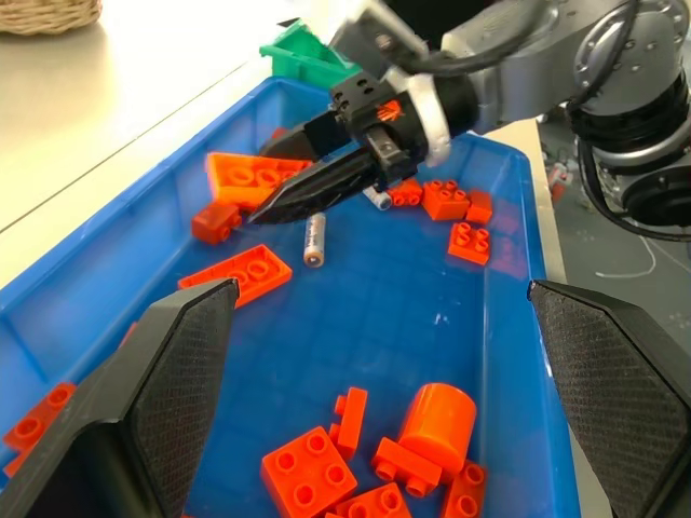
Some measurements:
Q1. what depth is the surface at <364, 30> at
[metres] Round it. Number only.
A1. 0.19

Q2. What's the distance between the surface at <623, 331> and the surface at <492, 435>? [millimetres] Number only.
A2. 157

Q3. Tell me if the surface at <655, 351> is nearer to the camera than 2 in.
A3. No.

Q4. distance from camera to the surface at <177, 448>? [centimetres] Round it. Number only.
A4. 7

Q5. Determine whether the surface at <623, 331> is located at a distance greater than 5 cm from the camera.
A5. Yes.

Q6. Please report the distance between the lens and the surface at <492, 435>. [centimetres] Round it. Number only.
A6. 21

